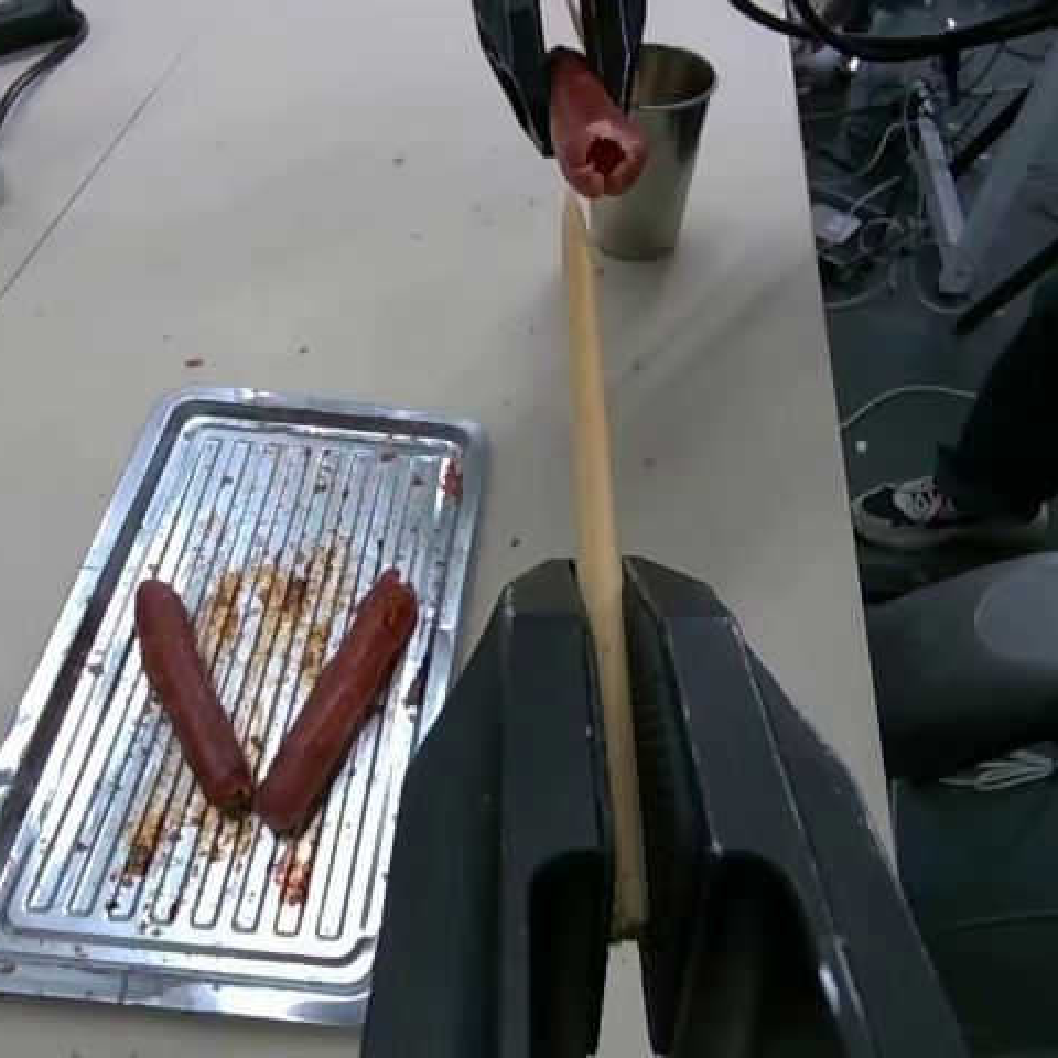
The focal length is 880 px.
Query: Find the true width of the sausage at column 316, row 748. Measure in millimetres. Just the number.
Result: 18
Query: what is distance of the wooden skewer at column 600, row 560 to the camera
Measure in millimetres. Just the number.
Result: 93
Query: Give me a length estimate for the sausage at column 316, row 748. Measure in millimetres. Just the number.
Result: 87
